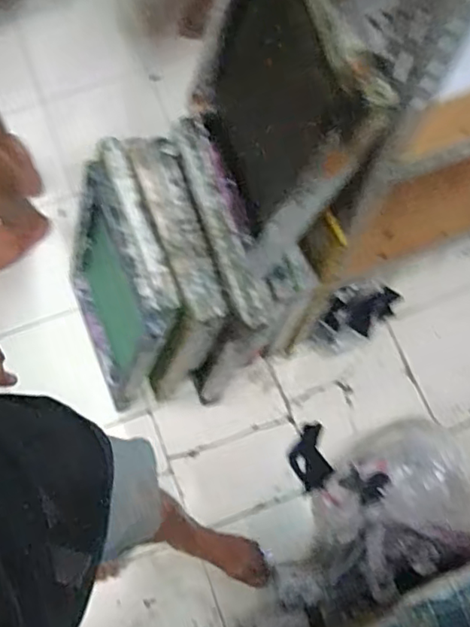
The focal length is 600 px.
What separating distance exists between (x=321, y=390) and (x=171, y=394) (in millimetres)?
349

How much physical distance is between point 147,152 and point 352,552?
31.75 inches

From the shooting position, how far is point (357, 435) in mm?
1355

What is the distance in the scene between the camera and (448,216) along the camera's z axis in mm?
1070

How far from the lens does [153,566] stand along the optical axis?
1257 mm

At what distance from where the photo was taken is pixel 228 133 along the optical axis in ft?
3.31

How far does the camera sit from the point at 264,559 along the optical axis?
4.126 ft

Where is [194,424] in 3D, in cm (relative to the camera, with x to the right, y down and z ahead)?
(-9.3, 25.6, 136.6)

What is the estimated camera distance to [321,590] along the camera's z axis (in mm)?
1047

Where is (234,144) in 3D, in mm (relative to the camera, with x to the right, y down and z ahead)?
(-1, -283, 1012)

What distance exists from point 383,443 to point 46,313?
0.84 m

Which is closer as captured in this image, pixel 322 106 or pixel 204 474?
pixel 322 106

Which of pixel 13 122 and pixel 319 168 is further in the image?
pixel 13 122

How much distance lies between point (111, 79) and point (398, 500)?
127.5 centimetres

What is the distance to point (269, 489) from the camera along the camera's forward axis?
1.31m

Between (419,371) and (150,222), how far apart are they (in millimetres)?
730

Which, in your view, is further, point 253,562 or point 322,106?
point 253,562

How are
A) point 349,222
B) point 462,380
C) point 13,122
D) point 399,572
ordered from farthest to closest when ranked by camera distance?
point 13,122 > point 462,380 > point 399,572 > point 349,222

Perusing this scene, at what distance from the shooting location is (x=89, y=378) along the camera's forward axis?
140.0cm

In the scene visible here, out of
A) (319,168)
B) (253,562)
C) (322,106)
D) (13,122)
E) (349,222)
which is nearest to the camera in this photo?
(319,168)

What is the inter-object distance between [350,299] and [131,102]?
801 millimetres

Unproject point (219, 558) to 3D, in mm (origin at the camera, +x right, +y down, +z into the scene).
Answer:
(-32, 526, 1260)

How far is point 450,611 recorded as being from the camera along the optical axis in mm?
816
